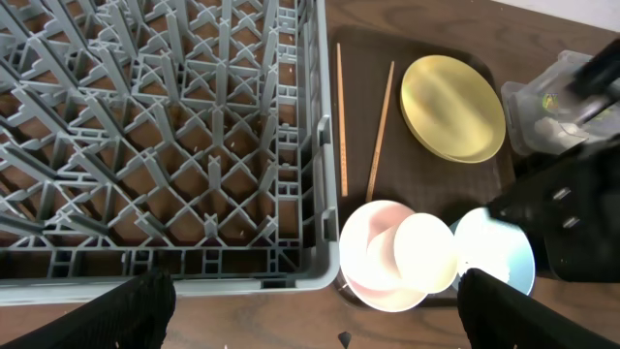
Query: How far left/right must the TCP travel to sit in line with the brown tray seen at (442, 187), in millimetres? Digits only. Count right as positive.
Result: 185
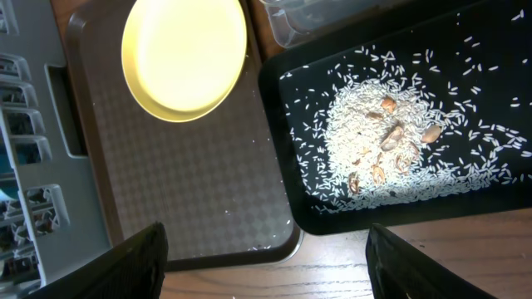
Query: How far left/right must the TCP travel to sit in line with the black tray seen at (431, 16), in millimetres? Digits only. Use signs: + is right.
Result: 156
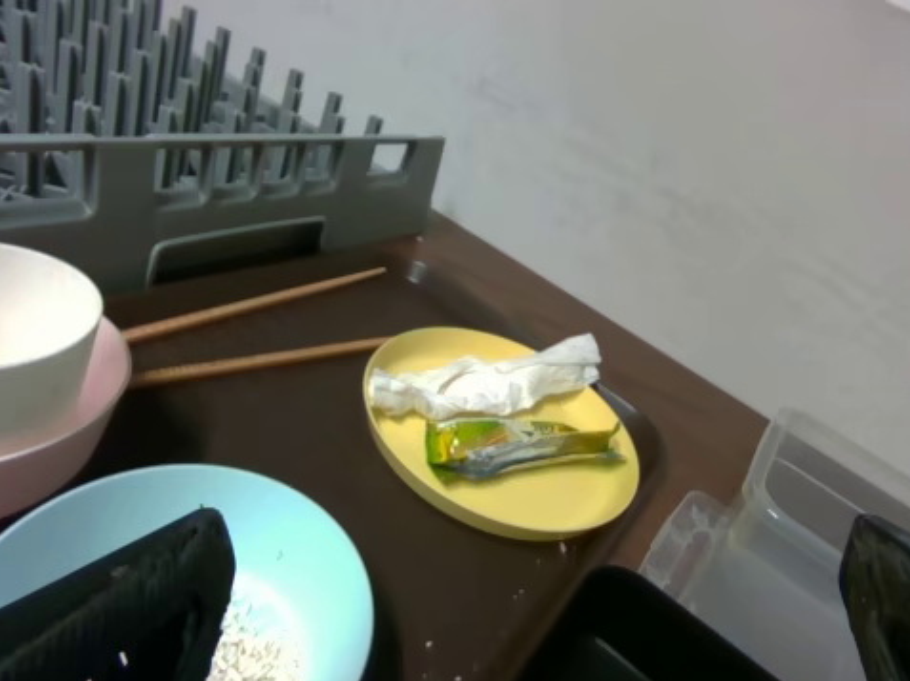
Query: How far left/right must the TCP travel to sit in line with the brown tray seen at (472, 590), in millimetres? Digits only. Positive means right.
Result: -28
